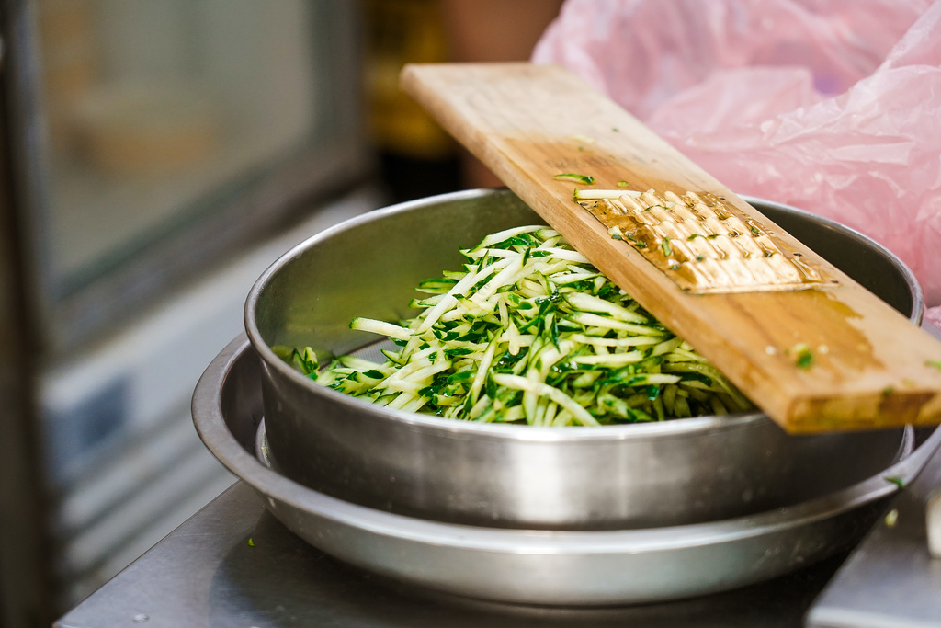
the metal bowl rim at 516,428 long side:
26.4 cm
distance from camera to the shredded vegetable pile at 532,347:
63.6 cm
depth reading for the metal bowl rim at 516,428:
53.6 cm
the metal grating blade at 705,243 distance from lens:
62.1 cm
